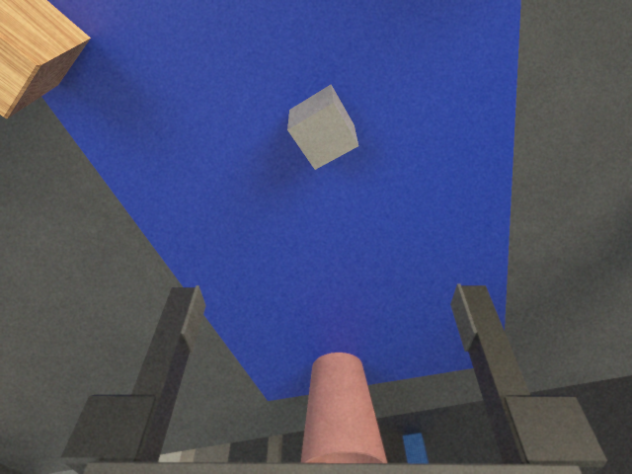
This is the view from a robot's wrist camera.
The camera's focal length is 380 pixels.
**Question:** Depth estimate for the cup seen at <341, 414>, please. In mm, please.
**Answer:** The cup seen at <341, 414> sits about 349 mm away.

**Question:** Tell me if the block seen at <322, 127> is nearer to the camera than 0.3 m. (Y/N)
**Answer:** Y

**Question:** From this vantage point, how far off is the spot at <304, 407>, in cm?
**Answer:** Estimated at 48.4 cm.

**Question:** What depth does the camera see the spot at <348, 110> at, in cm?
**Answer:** It's roughly 24.0 cm from the lens.

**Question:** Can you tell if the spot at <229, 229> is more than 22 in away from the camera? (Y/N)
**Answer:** N

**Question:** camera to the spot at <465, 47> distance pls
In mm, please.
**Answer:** I'd say 218 mm.

